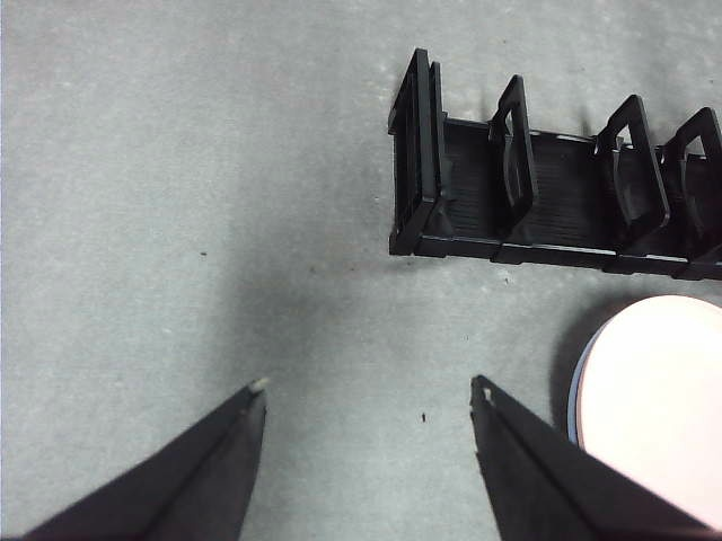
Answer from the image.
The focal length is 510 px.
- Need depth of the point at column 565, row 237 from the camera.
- I'd estimate 39.9 centimeters.
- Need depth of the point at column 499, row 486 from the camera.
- I'd estimate 10.2 centimeters.
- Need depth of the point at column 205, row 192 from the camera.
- I'd estimate 36.1 centimeters.
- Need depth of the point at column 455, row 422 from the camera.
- I'd estimate 33.5 centimeters.
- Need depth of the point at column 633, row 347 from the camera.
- I'd estimate 37.0 centimeters.
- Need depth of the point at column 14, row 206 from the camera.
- I'd estimate 33.0 centimeters.
